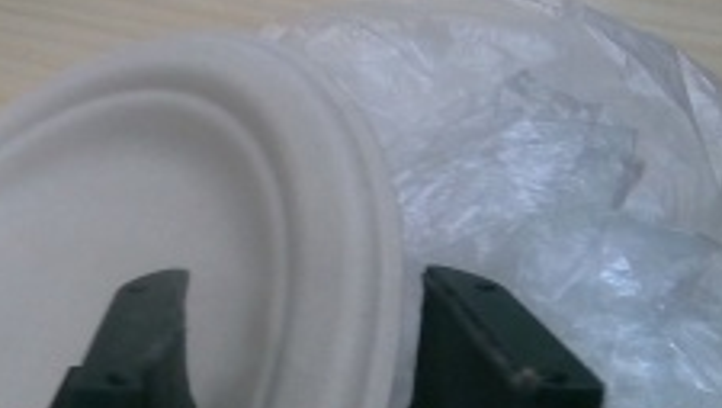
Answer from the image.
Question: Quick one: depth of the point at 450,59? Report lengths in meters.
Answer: Estimated at 0.175 meters.

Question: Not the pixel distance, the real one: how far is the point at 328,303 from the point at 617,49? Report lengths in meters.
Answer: About 0.110 meters.

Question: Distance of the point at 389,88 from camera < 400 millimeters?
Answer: yes

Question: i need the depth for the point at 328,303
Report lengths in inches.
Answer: About 3.5 inches.

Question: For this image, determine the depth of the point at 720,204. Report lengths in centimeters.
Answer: Approximately 16.6 centimeters.

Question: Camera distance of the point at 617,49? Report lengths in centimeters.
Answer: Depth: 17.0 centimeters.

